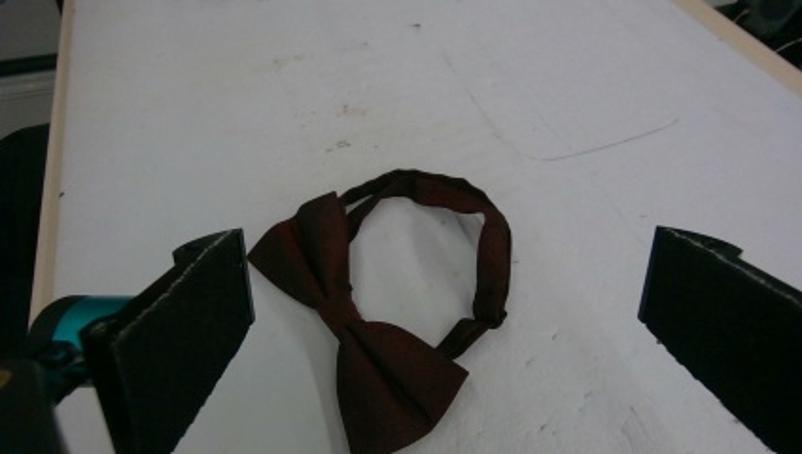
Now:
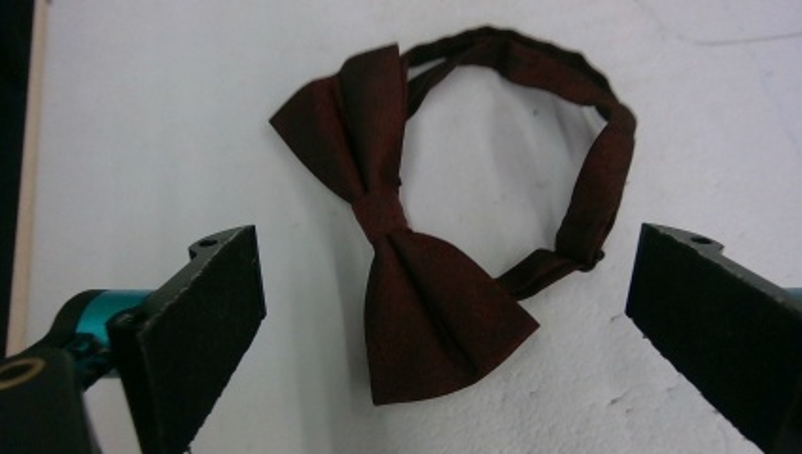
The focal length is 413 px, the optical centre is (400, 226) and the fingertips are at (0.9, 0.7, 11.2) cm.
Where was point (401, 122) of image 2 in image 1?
[346, 243]
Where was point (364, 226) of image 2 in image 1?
[327, 322]
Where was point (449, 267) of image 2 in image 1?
[395, 341]
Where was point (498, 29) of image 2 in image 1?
[405, 170]
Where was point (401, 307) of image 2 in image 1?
[364, 378]
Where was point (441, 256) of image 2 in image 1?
[389, 334]
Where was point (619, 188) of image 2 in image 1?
[506, 264]
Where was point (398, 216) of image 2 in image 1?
[352, 311]
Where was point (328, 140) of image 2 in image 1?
[293, 264]
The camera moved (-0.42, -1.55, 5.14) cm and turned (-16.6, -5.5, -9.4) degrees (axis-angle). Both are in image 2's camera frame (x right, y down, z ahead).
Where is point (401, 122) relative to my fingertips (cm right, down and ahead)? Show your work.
Match in image 1: (346, 243)
Lens distortion: small
Corrected for the turn = (346, 243) rotated by (16.6, 5.5, 9.4) degrees = (393, 116)
Parallax in x = 393 - 401 = -8 px, too small to triangulate
Depth ≈ 15.1 cm
Right of the camera = (x - centre x) · depth / focal length = (401 - 400) · 15.1 / 413 = 0.0 cm
Down from the camera = (y - centre y) · depth / focal length = (122 - 226) · 15.1 / 413 = -3.8 cm
Offset = (right, down, depth) - fingertips = (0.0, -3.8, 15.1) - (0.9, 0.7, 11.2) = (-0.9, -4.5, 3.9) cm
Would the fingertips close on that exact spot? no
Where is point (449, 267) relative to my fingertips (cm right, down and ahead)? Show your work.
Match in image 1: (395, 341)
Lens distortion: small
Corrected for the turn = (395, 341) rotated by (16.6, 5.5, 9.4) degrees = (426, 220)
Parallax in y = 220 - 267 = -47 px
Pixels from centre = 220 - 226 = -6 px
Depth = (focal length · move down - pixels from centre · move ahead) / parallax = (413 · (-1.55) - (-6) · 5.14) / (-47) = (-640.15 - (-30.84)) / (-47) = -609.31 / (-47) = 13.0 cm
Right of the camera = (x - centre x) · depth / focal length = (449 - 400) · 13.0 / 413 = 1.5 cm
Down from the camera = (y - centre y) · depth / focal length = (267 - 226) · 13.0 / 413 = 1.3 cm
Offset = (right, down, depth) - fingertips = (1.5, 1.3, 13.0) - (0.9, 0.7, 11.2) = (0.6, 0.6, 1.8) cm
Would the fingertips close on that exact spot? maybe
